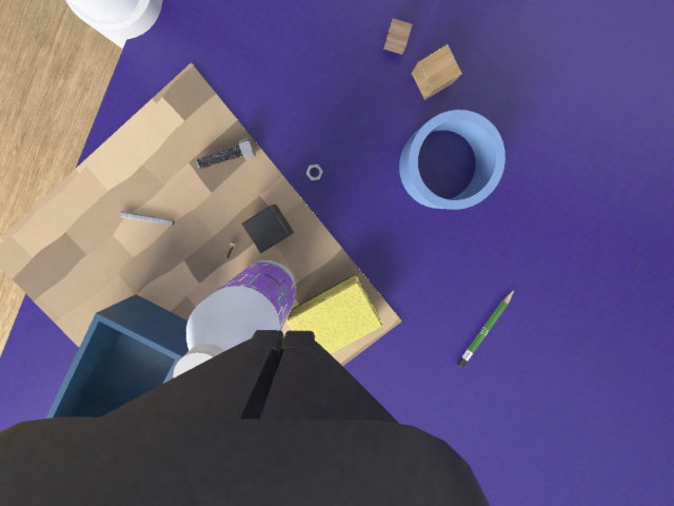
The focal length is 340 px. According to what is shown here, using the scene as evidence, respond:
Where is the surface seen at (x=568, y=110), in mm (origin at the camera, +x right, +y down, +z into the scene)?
(251, -155, 369)

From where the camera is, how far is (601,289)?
1.311 feet

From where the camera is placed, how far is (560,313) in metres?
0.404

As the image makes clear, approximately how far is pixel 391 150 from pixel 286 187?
0.401 ft

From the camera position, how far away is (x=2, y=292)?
1.195 meters

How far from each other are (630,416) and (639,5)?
18.52 inches

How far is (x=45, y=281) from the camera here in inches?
15.42

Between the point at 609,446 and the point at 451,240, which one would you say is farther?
the point at 609,446

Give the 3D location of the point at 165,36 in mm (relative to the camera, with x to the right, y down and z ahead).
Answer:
(-179, -227, 356)

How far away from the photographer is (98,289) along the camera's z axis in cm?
39.3

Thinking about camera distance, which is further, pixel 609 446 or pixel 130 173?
pixel 609 446

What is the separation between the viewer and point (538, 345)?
0.410 metres

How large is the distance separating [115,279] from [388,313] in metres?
0.319

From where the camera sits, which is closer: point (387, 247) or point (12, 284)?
point (387, 247)

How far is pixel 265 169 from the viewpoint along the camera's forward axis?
1.226ft

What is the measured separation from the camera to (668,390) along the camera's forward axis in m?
0.420

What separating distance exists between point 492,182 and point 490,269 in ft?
0.363
